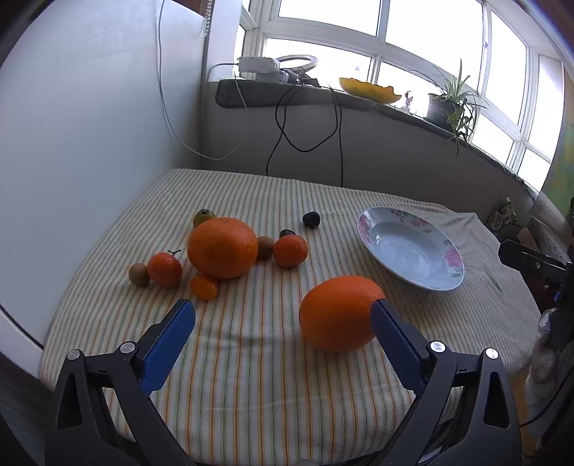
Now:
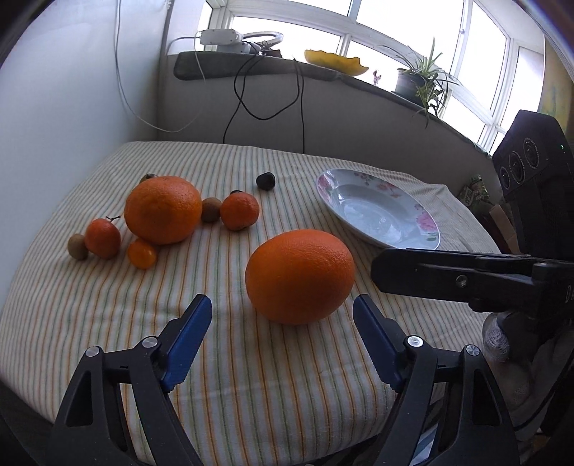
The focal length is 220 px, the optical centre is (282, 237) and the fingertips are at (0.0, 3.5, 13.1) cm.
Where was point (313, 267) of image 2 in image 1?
[353, 307]
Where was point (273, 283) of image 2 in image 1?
[321, 319]
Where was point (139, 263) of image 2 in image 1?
[201, 295]
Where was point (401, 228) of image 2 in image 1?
[430, 264]
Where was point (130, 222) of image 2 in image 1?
[194, 260]
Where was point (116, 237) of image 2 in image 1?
[178, 270]
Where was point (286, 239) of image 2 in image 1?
[332, 284]
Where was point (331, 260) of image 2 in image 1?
[368, 301]
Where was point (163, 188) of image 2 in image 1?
[226, 232]
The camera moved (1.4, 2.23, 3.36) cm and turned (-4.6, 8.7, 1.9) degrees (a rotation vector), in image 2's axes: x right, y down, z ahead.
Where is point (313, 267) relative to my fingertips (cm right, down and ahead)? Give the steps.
In image 1: (353, 307)
Lens distortion: too large to triangulate
Depth by eye ~ 12.0 cm
Right of the camera = (x - centre x) * depth / focal length = (313 - 282) * 12.0 / 220 = 1.7 cm
Down from the camera = (y - centre y) * depth / focal length = (267 - 237) * 12.0 / 220 = 1.6 cm
Offset = (right, down, depth) - fingertips = (1.7, 1.6, 12.0) - (0.0, 3.5, 13.1) = (1.7, -1.9, -1.1) cm
Would the fingertips close on that exact spot? no
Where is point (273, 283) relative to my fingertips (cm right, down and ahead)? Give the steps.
In image 1: (321, 319)
Lens distortion: too large to triangulate
Depth by eye ~ 12.1 cm
Right of the camera = (x - centre x) * depth / focal length = (273 - 282) * 12.1 / 220 = -0.5 cm
Down from the camera = (y - centre y) * depth / focal length = (283 - 237) * 12.1 / 220 = 2.5 cm
Offset = (right, down, depth) - fingertips = (-0.5, 2.5, 12.1) - (0.0, 3.5, 13.1) = (-0.5, -1.0, -1.0) cm
Would the fingertips close on that exact spot? maybe
